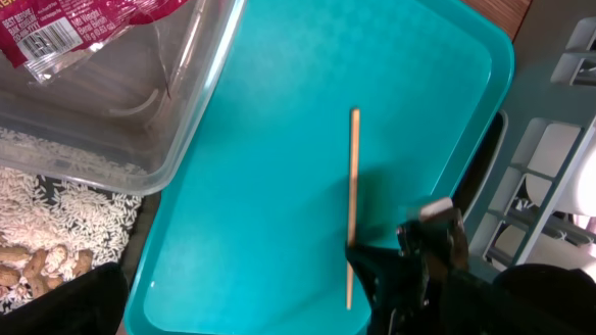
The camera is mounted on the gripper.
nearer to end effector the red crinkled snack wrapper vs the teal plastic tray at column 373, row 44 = the red crinkled snack wrapper
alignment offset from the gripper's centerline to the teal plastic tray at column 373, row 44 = right by 82 mm / up by 37 mm
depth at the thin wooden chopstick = 327 mm
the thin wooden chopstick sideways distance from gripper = right by 70 mm
